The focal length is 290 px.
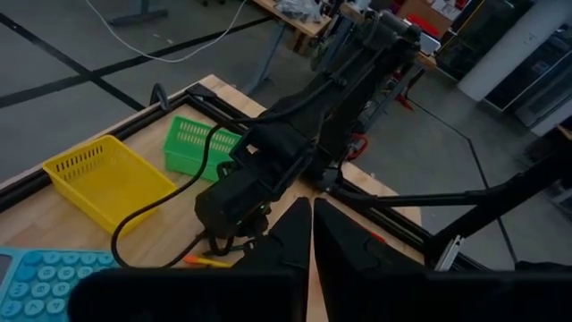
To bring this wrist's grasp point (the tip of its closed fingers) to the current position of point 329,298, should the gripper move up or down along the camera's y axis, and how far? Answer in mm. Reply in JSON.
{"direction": "down", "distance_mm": 20}

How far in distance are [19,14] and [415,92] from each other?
509.6cm

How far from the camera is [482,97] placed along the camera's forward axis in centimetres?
550.8

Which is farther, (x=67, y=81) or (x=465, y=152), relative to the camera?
(x=465, y=152)

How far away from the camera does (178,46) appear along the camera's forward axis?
2.635m

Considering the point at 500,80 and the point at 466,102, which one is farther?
the point at 466,102

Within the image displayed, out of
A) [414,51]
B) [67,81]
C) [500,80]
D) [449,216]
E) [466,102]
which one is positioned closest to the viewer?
[414,51]

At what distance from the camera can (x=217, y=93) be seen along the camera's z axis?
81.9 cm

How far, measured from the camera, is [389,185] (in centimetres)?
257.3

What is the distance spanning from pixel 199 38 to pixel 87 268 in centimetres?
299.8

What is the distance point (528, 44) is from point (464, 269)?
19.089ft

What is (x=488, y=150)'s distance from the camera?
4.664 metres

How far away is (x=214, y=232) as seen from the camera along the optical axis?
1.181 feet

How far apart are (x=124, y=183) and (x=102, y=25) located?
8.173 feet

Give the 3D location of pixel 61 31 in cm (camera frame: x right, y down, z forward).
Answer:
(-162.4, -94.5, 205.2)

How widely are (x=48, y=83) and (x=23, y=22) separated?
0.660 meters

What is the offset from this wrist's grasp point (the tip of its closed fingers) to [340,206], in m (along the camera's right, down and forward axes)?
(0.121, 0.087, 0.617)

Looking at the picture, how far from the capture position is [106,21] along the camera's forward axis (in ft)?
7.684

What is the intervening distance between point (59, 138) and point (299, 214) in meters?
1.819

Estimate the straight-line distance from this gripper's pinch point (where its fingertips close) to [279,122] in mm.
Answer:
246

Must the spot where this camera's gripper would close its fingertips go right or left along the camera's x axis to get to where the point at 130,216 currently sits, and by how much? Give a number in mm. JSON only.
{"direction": "left", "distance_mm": 231}

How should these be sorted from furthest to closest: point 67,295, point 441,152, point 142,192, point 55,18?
point 441,152
point 55,18
point 142,192
point 67,295

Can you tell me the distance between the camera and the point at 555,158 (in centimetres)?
52.6

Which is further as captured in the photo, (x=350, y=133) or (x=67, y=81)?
(x=67, y=81)

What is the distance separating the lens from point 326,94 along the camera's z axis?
0.363 metres

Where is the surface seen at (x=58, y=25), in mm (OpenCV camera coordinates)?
(-1667, -1005, 2083)

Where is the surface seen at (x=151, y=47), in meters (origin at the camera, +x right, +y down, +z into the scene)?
(-1.152, -0.979, 2.429)
